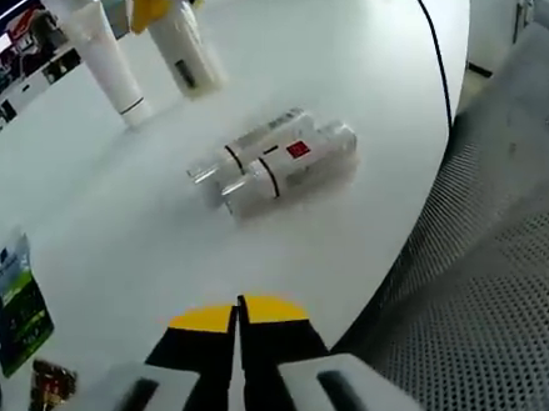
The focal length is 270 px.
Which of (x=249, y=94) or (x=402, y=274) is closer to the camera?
(x=402, y=274)

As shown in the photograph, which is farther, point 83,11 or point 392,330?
point 83,11

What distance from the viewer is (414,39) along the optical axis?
1.205 ft

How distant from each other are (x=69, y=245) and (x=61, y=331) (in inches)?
3.79

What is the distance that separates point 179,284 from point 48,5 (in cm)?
548.8

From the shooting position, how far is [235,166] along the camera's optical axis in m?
0.210

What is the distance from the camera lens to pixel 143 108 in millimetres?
308

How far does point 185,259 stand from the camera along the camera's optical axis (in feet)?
0.639

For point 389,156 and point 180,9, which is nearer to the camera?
point 180,9

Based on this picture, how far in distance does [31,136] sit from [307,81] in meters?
0.617

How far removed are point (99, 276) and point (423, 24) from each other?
0.709m

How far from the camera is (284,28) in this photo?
45.2 cm

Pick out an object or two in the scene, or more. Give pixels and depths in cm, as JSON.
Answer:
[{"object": "white table", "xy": [350, 39], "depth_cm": 38.1}, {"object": "white tabletop", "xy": [377, 39], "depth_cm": 37.4}, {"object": "white tube", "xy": [111, 58], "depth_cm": 23.5}, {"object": "pump bottle", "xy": [189, 51], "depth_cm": 18.3}]

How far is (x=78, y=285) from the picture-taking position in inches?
7.30

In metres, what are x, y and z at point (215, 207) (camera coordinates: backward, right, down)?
(-0.219, -0.049, 0.002)

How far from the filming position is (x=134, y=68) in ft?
1.553

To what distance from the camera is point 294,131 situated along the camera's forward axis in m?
0.220

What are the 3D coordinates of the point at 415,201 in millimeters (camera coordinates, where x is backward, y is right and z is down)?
(-195, 117, 0)
